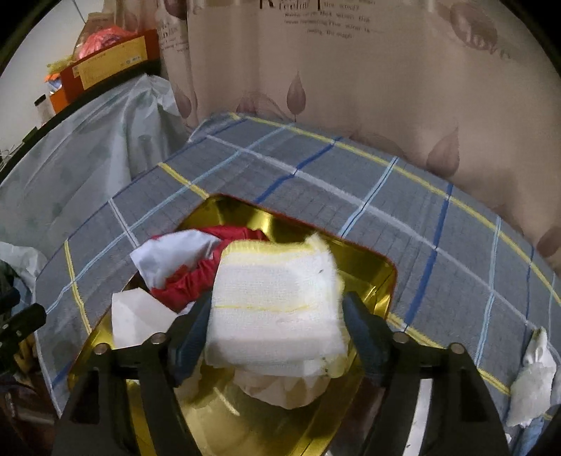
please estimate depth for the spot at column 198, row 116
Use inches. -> 16.6
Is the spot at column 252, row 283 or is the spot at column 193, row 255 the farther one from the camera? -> spot at column 193, row 255
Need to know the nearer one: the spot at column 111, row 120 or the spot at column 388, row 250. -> spot at column 388, row 250
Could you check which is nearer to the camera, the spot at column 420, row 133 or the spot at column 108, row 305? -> spot at column 108, row 305
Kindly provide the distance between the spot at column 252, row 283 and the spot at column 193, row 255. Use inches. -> 2.6
